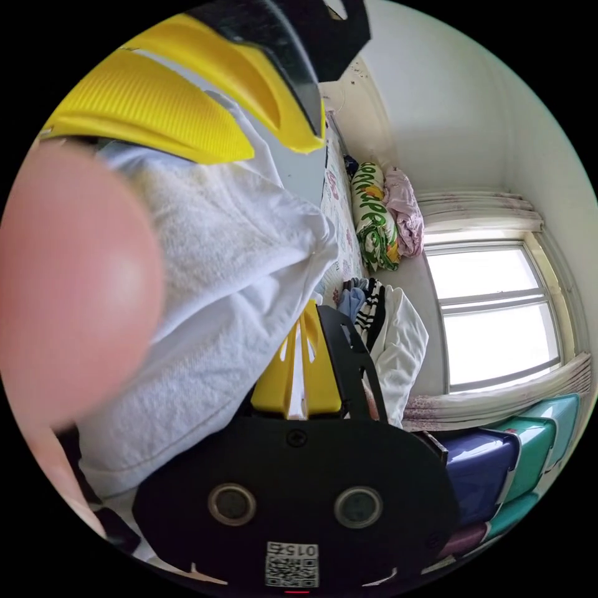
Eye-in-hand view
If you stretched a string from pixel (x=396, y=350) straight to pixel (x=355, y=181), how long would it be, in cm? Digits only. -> 179.6
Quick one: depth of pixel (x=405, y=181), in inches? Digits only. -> 53.6
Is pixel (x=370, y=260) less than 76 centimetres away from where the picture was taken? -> No.
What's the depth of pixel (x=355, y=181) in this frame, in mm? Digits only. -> 1540
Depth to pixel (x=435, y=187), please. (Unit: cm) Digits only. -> 146.6
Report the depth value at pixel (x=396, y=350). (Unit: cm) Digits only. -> 50.6
